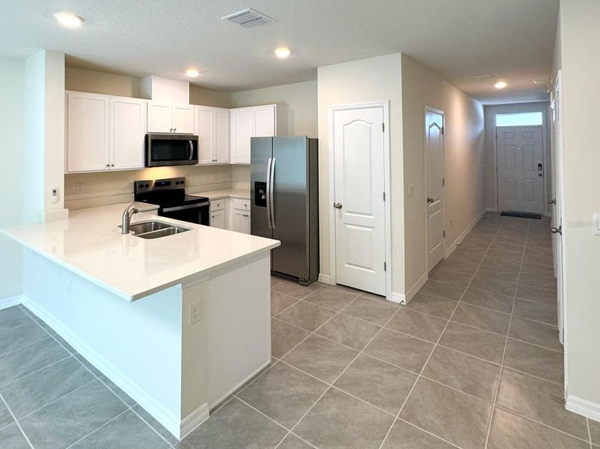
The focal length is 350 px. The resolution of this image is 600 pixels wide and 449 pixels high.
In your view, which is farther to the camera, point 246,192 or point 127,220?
point 246,192

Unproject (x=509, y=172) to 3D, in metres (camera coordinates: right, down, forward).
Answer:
(4.89, -1.22, 8.13)

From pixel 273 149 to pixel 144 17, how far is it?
201 centimetres

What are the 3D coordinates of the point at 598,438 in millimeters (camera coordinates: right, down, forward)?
(1573, 1129, 1839)

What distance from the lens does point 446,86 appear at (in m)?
4.81

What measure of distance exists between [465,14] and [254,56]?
1.91 metres

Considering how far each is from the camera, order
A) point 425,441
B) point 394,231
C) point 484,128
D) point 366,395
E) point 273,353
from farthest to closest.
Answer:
point 484,128, point 394,231, point 273,353, point 366,395, point 425,441

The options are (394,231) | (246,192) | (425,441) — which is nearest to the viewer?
(425,441)

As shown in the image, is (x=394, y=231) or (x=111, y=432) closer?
(x=111, y=432)

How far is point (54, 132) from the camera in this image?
3246mm

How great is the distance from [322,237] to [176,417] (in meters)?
2.60

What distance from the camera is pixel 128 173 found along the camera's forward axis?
4.43 meters

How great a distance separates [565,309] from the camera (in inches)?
81.0

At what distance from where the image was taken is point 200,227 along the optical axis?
2.94 m

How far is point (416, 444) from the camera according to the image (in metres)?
1.81

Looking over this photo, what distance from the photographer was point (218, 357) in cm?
211

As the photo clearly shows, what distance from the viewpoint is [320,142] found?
3.99m

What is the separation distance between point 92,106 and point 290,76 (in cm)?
229

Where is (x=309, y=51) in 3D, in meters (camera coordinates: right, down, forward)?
(0.09, -1.64, 3.29)

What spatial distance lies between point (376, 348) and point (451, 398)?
0.68m

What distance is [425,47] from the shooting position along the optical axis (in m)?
3.17

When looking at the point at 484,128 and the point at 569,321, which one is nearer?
the point at 569,321

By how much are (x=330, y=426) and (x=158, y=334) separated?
3.60ft
